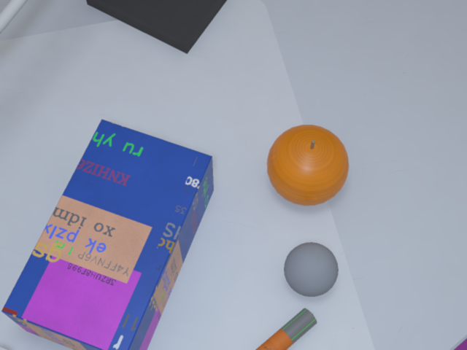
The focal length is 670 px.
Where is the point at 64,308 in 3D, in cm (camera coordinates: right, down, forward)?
(-11.0, 8.7, 43.7)

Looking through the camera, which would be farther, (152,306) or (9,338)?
(9,338)

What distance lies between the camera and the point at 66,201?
18.46 inches

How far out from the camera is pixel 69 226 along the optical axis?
46.1 cm

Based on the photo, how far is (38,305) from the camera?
1.436 feet

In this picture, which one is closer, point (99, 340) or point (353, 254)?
point (99, 340)

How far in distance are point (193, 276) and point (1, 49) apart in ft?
0.894

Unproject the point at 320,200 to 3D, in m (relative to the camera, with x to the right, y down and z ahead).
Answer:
(0.066, 0.020, 0.507)

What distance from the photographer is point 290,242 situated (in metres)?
0.524

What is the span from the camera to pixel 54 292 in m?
0.441

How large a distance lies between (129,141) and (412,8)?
12.03 inches

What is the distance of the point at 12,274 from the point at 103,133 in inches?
5.15

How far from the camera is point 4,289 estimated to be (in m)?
0.506

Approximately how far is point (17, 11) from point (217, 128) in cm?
19.5

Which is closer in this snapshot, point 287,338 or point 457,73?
point 287,338

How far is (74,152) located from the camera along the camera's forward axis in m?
0.556

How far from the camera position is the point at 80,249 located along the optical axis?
45.4cm
